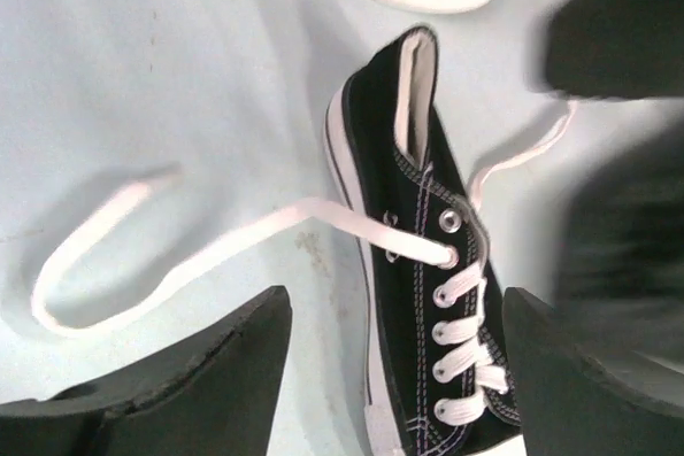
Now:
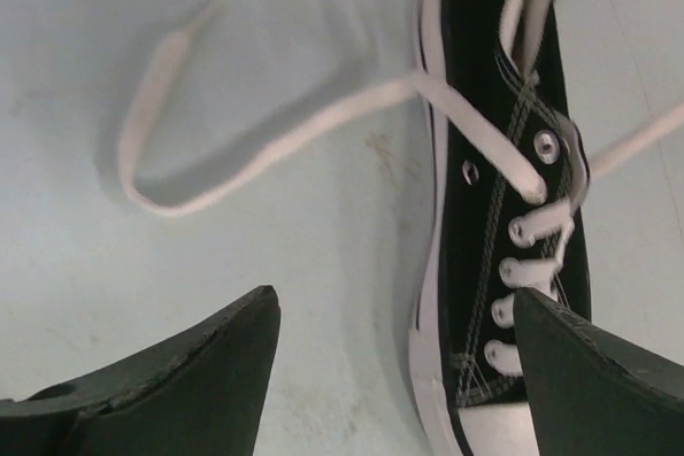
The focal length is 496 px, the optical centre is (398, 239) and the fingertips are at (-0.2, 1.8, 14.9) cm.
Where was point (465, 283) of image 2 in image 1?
[405, 352]
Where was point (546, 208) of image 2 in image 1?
[461, 272]
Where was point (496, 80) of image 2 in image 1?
[399, 175]
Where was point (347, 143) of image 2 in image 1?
[279, 246]
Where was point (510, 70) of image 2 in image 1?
[409, 166]
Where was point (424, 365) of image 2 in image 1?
[383, 437]
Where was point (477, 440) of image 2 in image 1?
out of view
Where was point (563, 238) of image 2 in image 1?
[480, 293]
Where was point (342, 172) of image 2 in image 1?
[279, 272]
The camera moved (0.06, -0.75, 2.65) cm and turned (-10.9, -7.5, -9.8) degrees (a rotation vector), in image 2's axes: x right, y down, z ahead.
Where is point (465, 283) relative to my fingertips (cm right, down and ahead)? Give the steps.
Same point in image 1: (405, 352)
Lens distortion: small
Without the rotation = (405, 352) rotated by (10.9, 7.5, 9.8) degrees = (458, 262)
Disparity in y = 262 - 283 = -21 px
Pixels from centre = 262 - 239 = 23 px
Depth = (focal length * move down - pixels from centre * move ahead) / disparity = (496 * (-0.75) - 23 * 2.65) / (-21) = (-372 - 60.95) / (-21) = -432.95 / (-21) = 20.6 cm
Right of the camera = (x - centre x) * depth / focal length = (465 - 398) * 20.6 / 496 = 2.8 cm
Down from the camera = (y - centre y) * depth / focal length = (283 - 239) * 20.6 / 496 = 1.8 cm
From the fingertips = (right, down, depth) - fingertips = (2.8, 1.8, 20.6) - (-0.2, 1.8, 14.9) = (3.0, 0.0, 5.7) cm
Between the fingers? no
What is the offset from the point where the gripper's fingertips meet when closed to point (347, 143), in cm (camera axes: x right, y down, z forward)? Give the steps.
Same point in image 1: (279, 246)
Lens distortion: small
Without the rotation = (279, 246) rotated by (10.9, 7.5, 9.8) degrees = (353, 137)
Disparity in x = 353 - 347 = 6 px, too small to triangulate
Depth by eye ≈ 22.0 cm
Right of the camera = (x - centre x) * depth / focal length = (347 - 398) * 22.0 / 496 = -2.3 cm
Down from the camera = (y - centre y) * depth / focal length = (143 - 239) * 22.0 / 496 = -4.3 cm
From the fingertips = (right, down, depth) - fingertips = (-2.3, -4.3, 22.0) - (-0.2, 1.8, 14.9) = (-2.1, -6.1, 7.1) cm
Between the fingers? no
